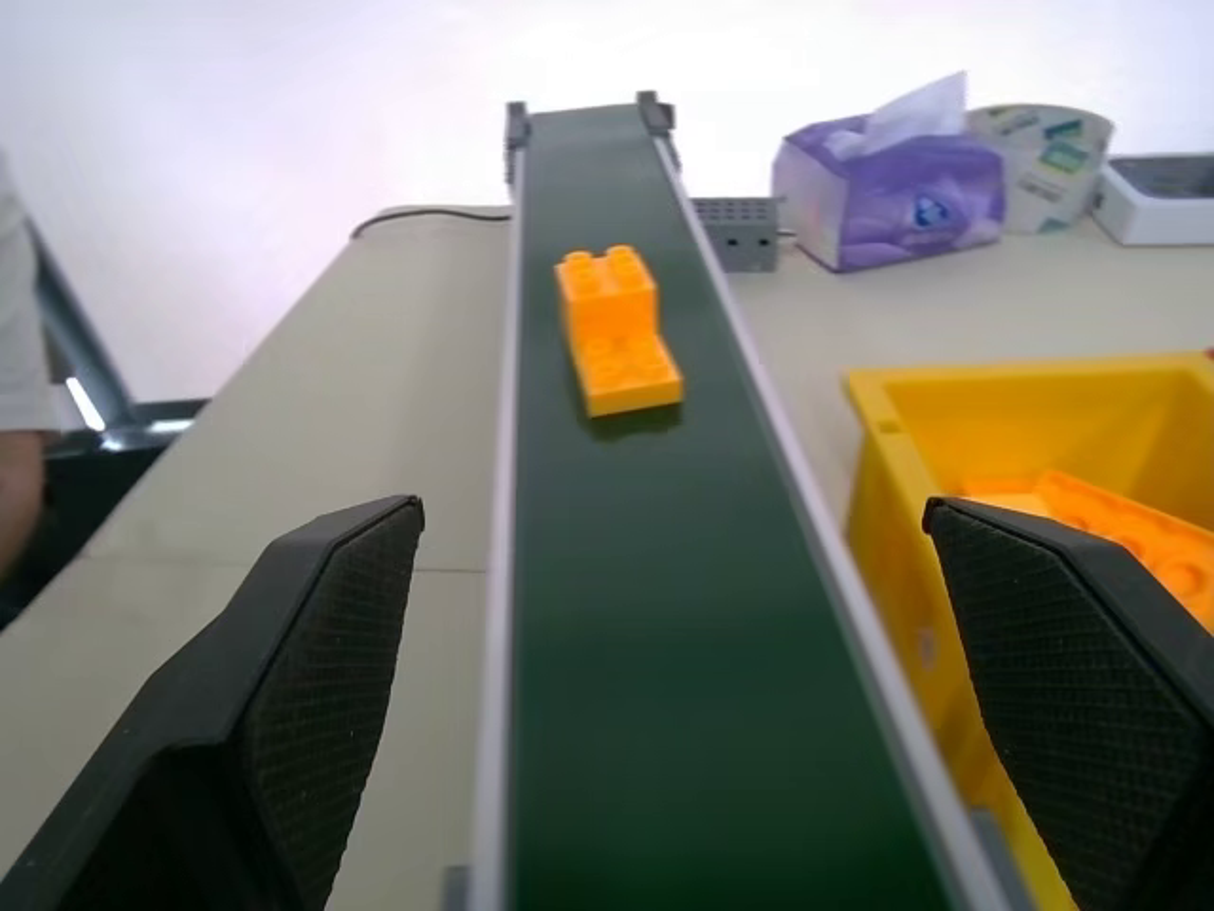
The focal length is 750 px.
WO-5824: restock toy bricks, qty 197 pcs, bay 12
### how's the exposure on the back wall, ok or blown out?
The back wall is very bright and mostly washed out to white.

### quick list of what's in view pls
A green conveyor belt with an orange toy brick on it, a yellow bin with orange pieces, a purple tissue pack, a tape roll, a white box-like item, a grey perforated box, black gripper fingers and part of a person.

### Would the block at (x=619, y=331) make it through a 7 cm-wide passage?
yes

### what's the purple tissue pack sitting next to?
a big roll of printed tape

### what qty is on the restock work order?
The work order calls for 197 pcs.

